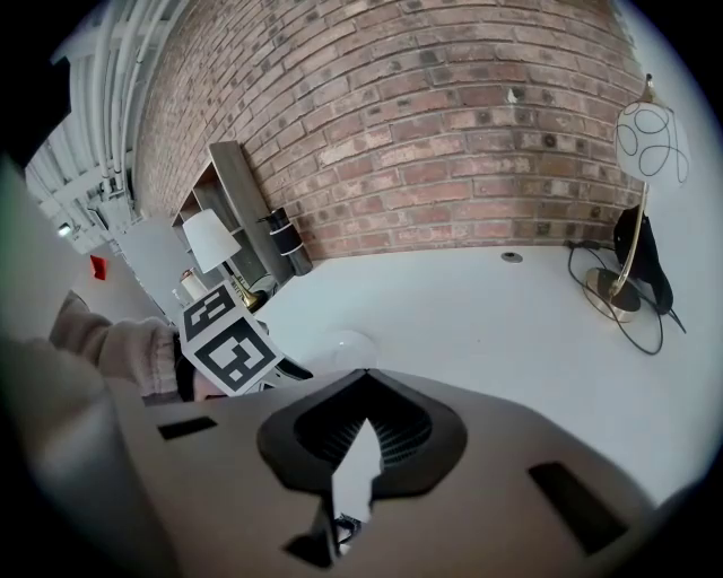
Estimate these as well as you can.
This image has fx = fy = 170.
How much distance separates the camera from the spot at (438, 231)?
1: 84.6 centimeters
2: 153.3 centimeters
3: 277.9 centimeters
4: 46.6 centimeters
4: 46.6 centimeters
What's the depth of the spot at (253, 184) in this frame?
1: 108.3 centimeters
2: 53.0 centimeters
2: 53.0 centimeters
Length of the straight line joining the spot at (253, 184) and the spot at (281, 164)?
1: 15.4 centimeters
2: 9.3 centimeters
1: 15.4 centimeters
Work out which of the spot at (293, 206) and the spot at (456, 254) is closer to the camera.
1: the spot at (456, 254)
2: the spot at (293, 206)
1: the spot at (456, 254)
